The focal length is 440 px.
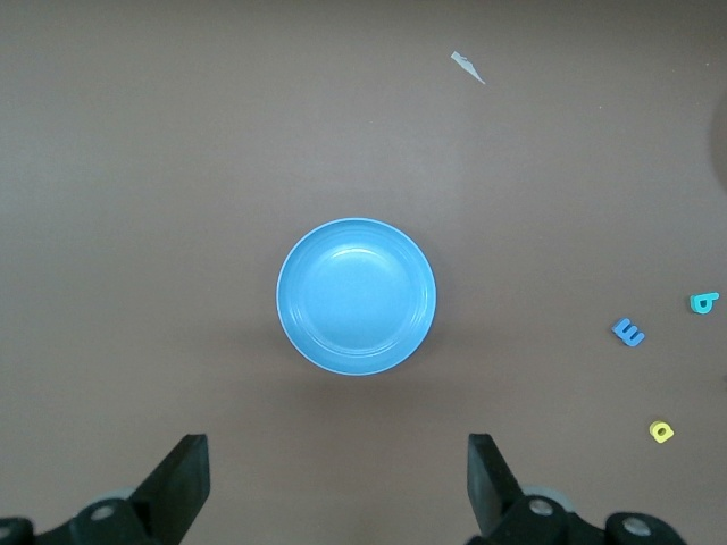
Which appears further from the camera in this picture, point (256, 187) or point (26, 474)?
point (26, 474)

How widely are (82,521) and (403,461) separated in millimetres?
532

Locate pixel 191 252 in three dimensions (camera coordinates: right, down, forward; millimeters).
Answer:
(-227, -32, 566)

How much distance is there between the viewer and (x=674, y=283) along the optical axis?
56.0 cm

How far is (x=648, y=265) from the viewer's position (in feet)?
1.832

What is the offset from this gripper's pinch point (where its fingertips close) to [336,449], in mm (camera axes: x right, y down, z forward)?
(-30, 167, 421)

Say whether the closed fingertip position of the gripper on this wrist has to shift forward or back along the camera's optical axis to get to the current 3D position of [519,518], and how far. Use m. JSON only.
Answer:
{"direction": "back", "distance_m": 0.062}

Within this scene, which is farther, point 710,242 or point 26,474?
point 26,474

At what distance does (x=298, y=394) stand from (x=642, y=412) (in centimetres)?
45.4

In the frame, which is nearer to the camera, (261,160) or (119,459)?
(261,160)

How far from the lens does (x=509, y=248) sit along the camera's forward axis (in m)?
0.560

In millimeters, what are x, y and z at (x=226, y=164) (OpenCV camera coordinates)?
(-177, -143, 555)

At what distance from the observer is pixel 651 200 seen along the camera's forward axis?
55.1cm

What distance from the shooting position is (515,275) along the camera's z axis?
56.3cm

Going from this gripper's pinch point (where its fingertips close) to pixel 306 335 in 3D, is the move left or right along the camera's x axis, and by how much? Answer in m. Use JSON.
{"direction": "left", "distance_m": 0.067}

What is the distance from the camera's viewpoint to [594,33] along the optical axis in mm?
535

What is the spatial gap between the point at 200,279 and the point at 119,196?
0.484 ft

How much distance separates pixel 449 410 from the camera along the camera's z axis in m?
0.578

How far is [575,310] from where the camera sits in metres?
0.565

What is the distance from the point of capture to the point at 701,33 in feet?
1.748

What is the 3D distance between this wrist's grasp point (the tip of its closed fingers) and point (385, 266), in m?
0.404

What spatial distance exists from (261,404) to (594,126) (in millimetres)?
555

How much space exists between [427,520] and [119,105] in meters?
0.674

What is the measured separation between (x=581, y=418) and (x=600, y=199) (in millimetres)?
286

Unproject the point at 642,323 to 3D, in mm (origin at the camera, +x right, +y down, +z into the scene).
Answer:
(356, 59, 565)
